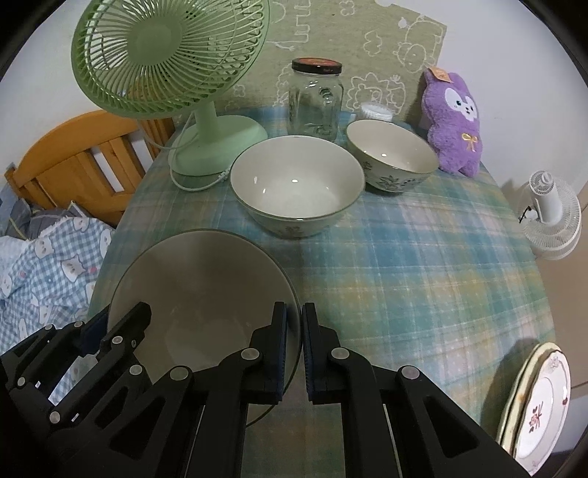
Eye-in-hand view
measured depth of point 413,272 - 222 millimetres
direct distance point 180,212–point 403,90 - 467 millimetres
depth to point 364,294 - 209 millimetres
